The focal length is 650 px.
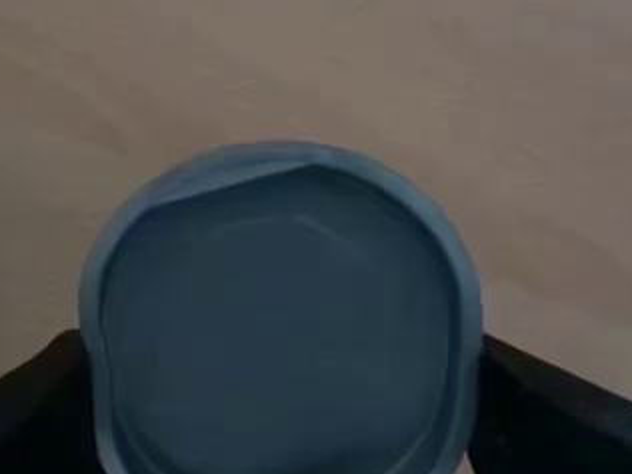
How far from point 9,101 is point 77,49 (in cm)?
1.9

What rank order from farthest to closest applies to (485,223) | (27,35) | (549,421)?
(485,223)
(27,35)
(549,421)

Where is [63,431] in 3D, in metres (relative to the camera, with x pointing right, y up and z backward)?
(-0.032, -0.025, -0.079)

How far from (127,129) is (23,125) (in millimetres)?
23

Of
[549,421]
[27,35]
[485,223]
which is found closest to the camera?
[549,421]

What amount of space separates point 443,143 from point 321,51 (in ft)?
0.115

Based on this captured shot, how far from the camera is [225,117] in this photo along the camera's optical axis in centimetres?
14.5

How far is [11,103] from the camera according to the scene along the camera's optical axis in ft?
0.450

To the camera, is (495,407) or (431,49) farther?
(431,49)

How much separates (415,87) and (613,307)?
71 mm

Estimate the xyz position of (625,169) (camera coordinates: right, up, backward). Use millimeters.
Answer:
(71, 16, -162)

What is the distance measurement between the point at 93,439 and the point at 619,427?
2.70 inches

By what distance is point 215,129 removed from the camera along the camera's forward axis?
0.145 metres

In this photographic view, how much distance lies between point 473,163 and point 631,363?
0.207ft

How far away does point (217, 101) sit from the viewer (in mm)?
145

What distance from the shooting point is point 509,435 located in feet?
0.295

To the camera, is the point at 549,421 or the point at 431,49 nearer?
the point at 549,421

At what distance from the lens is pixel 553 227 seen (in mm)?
160

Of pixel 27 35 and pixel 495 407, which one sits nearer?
pixel 495 407

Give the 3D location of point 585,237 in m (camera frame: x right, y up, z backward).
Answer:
(0.062, 0.000, -0.162)

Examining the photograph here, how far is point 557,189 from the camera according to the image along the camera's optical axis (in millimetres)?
160

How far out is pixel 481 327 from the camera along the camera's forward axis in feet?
0.334

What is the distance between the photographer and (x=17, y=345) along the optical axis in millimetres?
143
